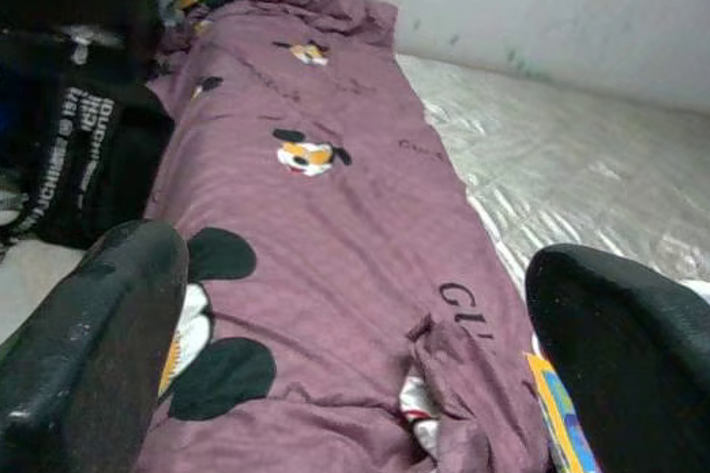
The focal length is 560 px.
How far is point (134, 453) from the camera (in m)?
0.080
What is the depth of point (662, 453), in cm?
6.7
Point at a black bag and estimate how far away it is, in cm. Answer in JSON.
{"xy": [108, 132], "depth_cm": 102.7}
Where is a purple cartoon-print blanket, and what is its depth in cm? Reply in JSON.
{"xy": [350, 412], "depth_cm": 45.0}
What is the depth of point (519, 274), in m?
0.738
